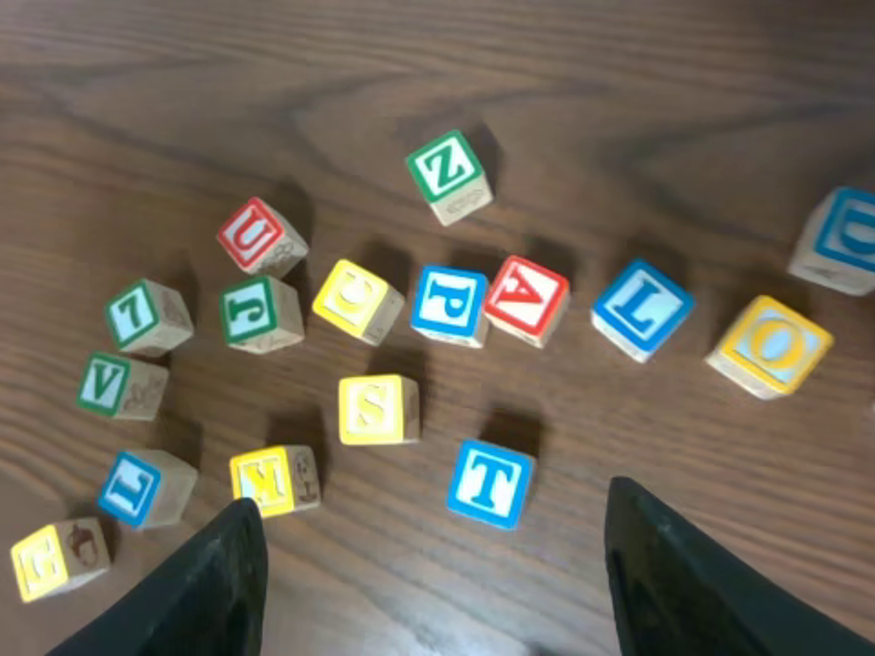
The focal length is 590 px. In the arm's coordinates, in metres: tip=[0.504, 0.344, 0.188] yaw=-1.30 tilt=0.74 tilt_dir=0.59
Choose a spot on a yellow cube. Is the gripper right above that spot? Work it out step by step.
Yellow cube: at (773, 347)
Where the gripper would land: (525, 510)
Error right in the picture ≈ 0.099 m
Error up in the picture ≈ 0.063 m
Picture right, in the arm's axes = (cos(yaw), sin(yaw)) = (cos(-1.30), sin(-1.30)) = (0.267, -0.964)
Picture up, in the arm's axes = (-sin(yaw), cos(yaw)) = (0.964, 0.267)
Move = error right × picture right + error up × picture up = 0.099 × (0.267, -0.964) + 0.063 × (0.964, 0.267) = (0.087, -0.079) m
New position = tip + move = (0.504, 0.344) + (0.087, -0.079) = (0.591, 0.265) m
Distance to move = √(0.087² + (-0.079)²) = 0.118 m
Lined up (within 0.02 m)? 0.118 ≥ 0.02, so no
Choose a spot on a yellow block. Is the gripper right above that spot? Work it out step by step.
Yellow block: at (352, 294)
Where the gripper would land: (525, 510)
Error right in the picture ≈ -0.078 m
Error up in the picture ≈ 0.098 m
Picture right, in the arm's axes = (cos(yaw), sin(yaw)) = (cos(-1.30), sin(-1.30)) = (0.267, -0.964)
Picture up, in the arm's axes = (-sin(yaw), cos(yaw)) = (0.964, 0.267)
Move = error right × picture right + error up × picture up = -0.078 × (0.267, -0.964) + 0.098 × (0.964, 0.267) = (0.074, 0.101) m
New position = tip + move = (0.504, 0.344) + (0.074, 0.101) = (0.578, 0.445) m
Distance to move = √(0.074² + 0.101²) = 0.125 m
Lined up (within 0.02 m)? 0.125 ≥ 0.02, so no
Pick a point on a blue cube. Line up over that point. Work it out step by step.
Blue cube: at (644, 307)
Where the gripper would land: (525, 510)
Error right in the picture ≈ 0.053 m
Error up in the picture ≈ 0.083 m
Picture right, in the arm's axes = (cos(yaw), sin(yaw)) = (cos(-1.30), sin(-1.30)) = (0.267, -0.964)
Picture up, in the arm's axes = (-sin(yaw), cos(yaw)) = (0.964, 0.267)
Move = error right × picture right + error up × picture up = 0.053 × (0.267, -0.964) + 0.083 × (0.964, 0.267) = (0.094, -0.029) m
New position = tip + move = (0.504, 0.344) + (0.094, -0.029) = (0.598, 0.315) m
Distance to move = √(0.094² + (-0.029)²) = 0.098 m
Lined up to begin with (within 0.02 m)? 0.098 ≥ 0.02, so no
